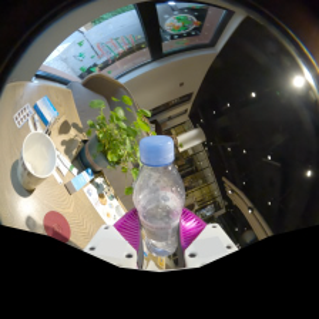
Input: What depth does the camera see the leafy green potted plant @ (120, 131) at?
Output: roughly 38.1 cm
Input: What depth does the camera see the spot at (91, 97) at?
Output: roughly 95.2 cm
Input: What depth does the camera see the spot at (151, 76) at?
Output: roughly 156.9 cm
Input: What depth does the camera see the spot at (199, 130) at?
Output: roughly 504.7 cm
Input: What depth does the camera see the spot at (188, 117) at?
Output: roughly 581.7 cm
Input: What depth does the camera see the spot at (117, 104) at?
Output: roughly 128.2 cm
